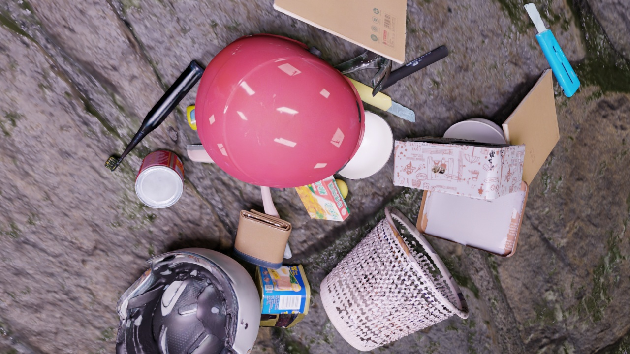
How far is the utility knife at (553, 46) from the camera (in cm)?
81.8
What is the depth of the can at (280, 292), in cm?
79.9
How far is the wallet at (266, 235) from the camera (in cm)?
75.7
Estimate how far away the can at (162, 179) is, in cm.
68.1
